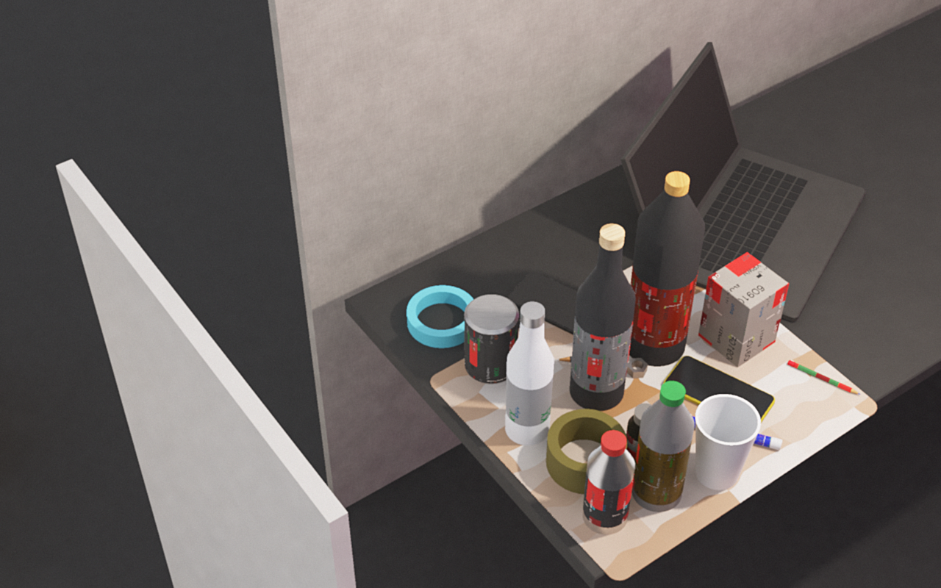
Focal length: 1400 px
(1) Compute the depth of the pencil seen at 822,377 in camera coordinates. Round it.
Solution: About 2.0 m
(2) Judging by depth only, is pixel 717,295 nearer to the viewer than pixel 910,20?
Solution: Yes
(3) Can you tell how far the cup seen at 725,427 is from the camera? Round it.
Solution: About 1.8 m
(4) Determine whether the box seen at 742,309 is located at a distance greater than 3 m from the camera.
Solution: No
